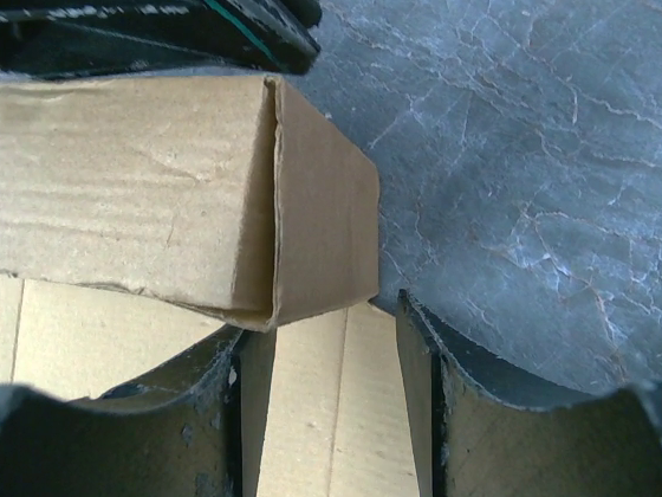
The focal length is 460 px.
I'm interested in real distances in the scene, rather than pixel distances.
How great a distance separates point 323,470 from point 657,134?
0.173 m

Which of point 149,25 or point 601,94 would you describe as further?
point 601,94

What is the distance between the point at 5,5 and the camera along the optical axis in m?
0.095

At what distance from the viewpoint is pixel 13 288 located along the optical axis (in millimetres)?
236

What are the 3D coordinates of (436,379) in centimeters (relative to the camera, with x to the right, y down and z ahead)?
(2.0, 2.5, 8.7)

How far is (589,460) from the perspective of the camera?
0.041 m

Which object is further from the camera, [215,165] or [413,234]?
[413,234]

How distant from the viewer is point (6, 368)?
0.235 m

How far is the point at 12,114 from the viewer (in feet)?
0.368

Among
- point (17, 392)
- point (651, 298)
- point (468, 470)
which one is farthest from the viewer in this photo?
point (651, 298)

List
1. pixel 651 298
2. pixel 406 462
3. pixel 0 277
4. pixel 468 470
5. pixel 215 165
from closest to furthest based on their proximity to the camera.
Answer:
pixel 468 470, pixel 215 165, pixel 651 298, pixel 406 462, pixel 0 277

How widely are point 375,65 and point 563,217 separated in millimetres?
93

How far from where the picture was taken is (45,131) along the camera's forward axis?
0.109m

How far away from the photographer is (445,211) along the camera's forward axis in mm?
173

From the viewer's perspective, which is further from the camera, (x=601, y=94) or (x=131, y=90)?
(x=601, y=94)

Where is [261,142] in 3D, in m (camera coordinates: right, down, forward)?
(-0.014, -0.022, 0.095)

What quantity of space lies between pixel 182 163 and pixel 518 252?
121mm

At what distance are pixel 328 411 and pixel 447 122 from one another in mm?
121

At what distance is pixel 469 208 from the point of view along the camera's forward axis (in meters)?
0.171

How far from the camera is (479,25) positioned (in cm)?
17.3

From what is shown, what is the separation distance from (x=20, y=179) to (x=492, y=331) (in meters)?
0.151

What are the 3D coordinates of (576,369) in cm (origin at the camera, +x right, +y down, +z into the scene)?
(8.5, 4.2, 15.7)
